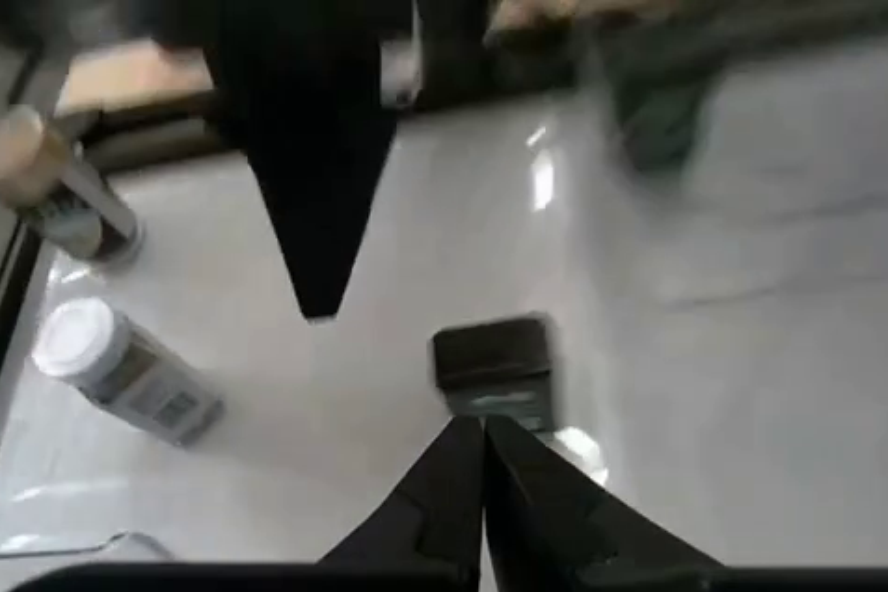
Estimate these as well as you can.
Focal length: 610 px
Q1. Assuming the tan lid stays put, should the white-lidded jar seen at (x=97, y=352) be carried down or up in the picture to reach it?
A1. up

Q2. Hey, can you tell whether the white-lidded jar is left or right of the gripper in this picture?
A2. left

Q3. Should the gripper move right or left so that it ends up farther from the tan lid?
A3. right

